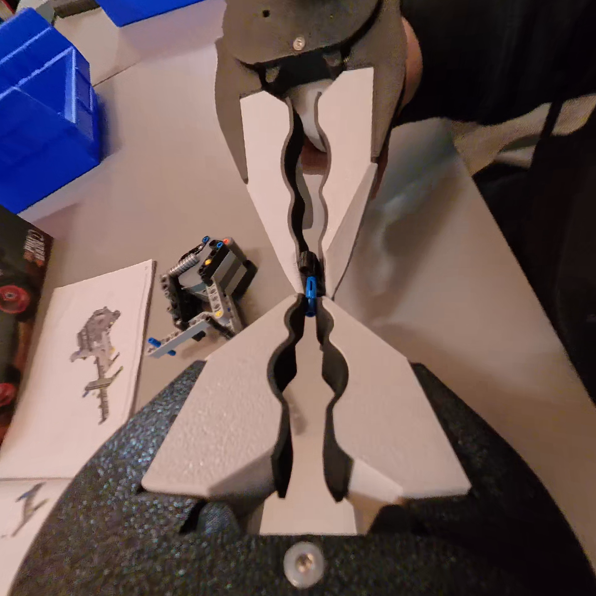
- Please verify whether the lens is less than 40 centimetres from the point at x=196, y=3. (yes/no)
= no
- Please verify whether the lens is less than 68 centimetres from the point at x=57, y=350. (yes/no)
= yes
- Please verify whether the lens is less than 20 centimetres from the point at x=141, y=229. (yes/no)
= no
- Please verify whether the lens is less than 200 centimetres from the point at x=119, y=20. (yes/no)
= yes
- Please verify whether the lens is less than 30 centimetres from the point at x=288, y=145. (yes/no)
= yes
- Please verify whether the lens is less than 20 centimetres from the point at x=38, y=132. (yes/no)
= no
